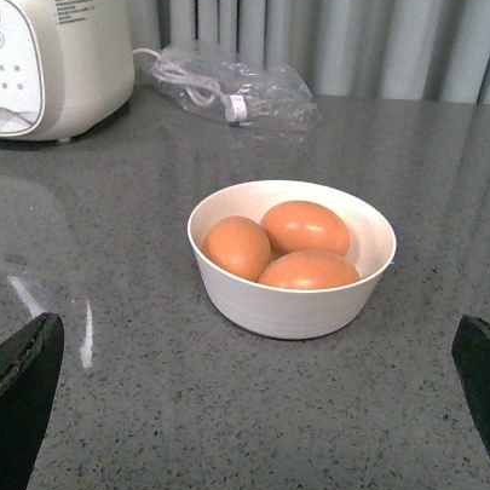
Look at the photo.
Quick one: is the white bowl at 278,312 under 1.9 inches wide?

No.

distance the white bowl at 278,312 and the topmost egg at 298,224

Approximately 2.8 inches.

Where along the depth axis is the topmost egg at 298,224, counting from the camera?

Around 11.5 inches.

